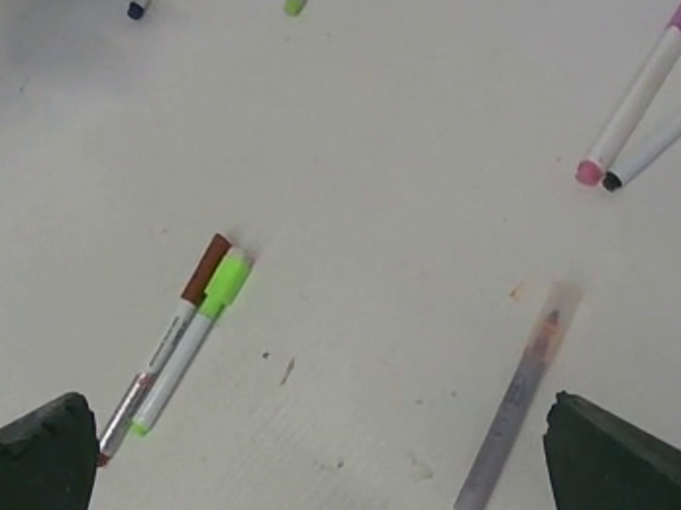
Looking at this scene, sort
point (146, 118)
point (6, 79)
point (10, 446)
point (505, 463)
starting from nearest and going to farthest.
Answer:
point (10, 446) → point (505, 463) → point (146, 118) → point (6, 79)

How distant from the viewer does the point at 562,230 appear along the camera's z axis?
37.3cm

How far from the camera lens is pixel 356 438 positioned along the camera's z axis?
0.357 m

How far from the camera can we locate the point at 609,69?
0.406 m

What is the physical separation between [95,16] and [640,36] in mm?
374

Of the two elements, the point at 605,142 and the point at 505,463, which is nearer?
the point at 505,463

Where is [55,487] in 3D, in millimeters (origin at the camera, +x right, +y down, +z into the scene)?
(-47, 39, 123)

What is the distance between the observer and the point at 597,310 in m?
0.349

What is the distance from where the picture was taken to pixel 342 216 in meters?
0.417

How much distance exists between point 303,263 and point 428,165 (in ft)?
0.279

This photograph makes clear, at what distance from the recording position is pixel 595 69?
409mm

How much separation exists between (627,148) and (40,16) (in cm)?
44.0

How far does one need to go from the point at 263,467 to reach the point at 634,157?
0.761 feet

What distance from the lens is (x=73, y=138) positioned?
0.515m

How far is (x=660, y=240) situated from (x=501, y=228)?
0.074 meters

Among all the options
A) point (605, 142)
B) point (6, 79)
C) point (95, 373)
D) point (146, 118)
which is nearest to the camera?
point (605, 142)

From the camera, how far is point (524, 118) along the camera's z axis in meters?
0.409

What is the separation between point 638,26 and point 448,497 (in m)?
0.264

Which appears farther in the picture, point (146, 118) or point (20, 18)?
point (20, 18)

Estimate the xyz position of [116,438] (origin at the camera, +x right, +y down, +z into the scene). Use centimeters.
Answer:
(-11.8, 9.7, 39.5)

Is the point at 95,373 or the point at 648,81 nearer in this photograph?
the point at 648,81

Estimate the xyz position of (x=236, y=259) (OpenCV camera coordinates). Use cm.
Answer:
(-5.6, 0.3, 41.3)

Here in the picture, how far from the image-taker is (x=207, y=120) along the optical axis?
0.482 m
